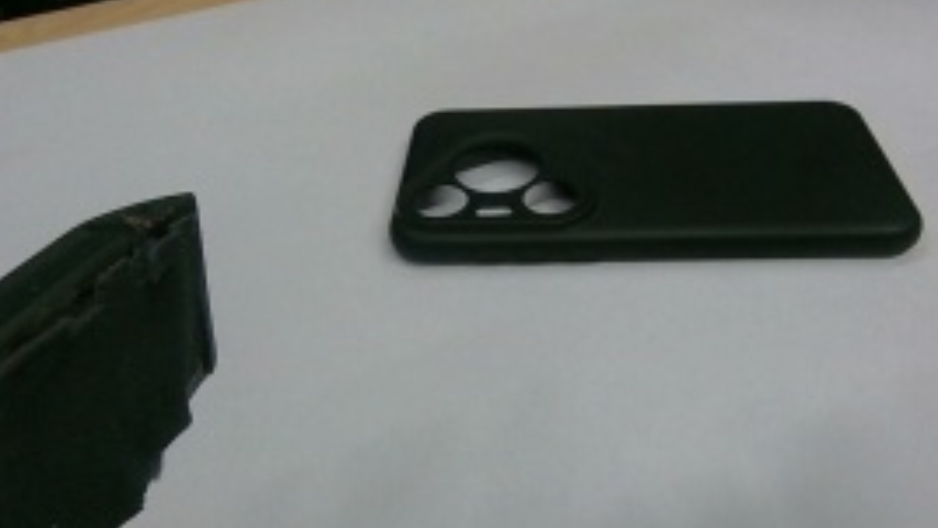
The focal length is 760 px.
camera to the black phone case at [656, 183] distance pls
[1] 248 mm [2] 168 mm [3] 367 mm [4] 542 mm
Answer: 1
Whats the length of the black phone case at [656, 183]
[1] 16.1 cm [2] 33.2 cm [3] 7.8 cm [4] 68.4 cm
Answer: 1
